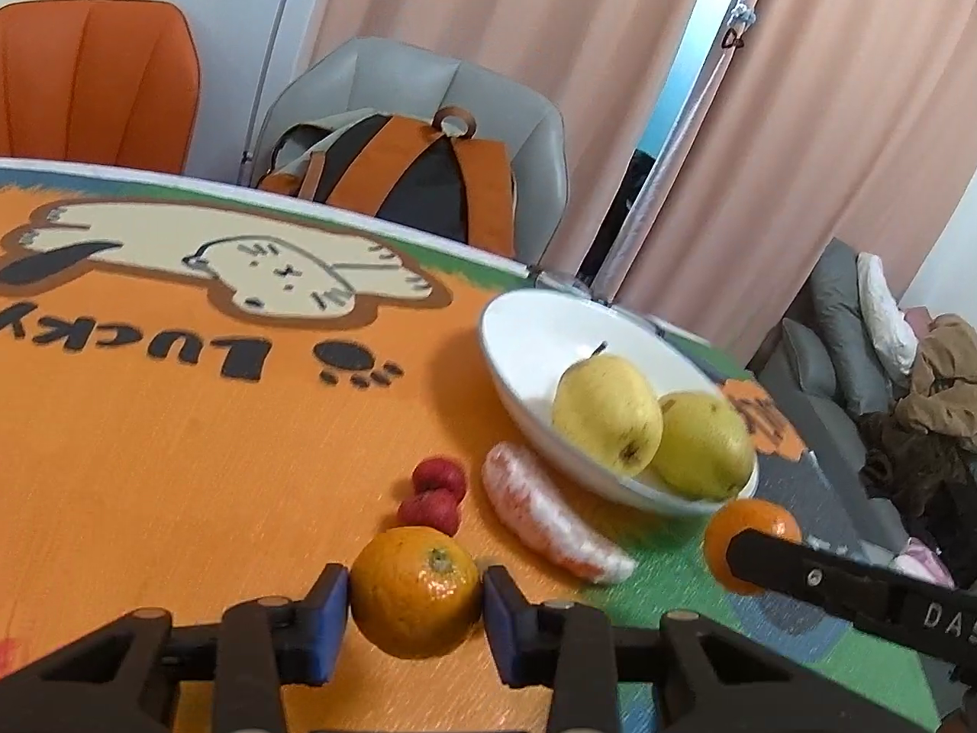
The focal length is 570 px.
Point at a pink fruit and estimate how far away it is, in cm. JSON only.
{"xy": [433, 508], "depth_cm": 23.3}
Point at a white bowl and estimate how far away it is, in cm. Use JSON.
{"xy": [535, 332], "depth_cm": 37.7}
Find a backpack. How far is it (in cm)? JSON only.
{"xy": [442, 180], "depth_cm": 71.5}
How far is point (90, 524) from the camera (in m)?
0.196
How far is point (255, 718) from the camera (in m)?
0.065
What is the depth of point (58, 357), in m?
0.252
